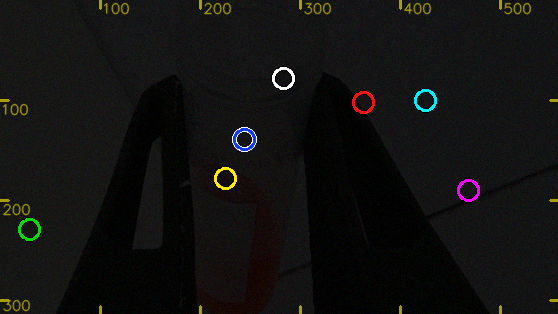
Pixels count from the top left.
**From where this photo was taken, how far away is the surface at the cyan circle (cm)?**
33.9

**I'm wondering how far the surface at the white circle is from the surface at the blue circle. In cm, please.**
1.6

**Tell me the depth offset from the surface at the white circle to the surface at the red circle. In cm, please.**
25.0

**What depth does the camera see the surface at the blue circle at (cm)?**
11.2

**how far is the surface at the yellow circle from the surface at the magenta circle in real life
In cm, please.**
26.1

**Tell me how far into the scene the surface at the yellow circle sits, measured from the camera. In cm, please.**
12.0

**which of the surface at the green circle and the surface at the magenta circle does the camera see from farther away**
surface at the magenta circle

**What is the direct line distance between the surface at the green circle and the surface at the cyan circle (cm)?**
26.0

